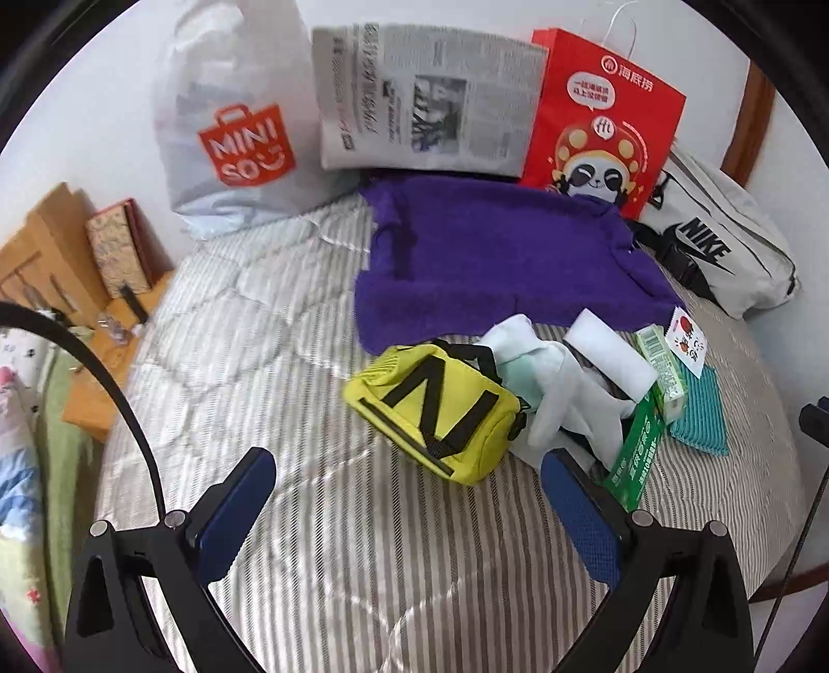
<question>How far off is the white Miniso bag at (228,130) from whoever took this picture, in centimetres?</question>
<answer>20.4 cm</answer>
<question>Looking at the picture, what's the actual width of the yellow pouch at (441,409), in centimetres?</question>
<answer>10.7 cm</answer>
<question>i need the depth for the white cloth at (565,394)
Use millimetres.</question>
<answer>187 mm</answer>
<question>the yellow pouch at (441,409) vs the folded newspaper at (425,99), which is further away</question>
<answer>the folded newspaper</answer>
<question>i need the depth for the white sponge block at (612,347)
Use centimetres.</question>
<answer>20.2 cm</answer>
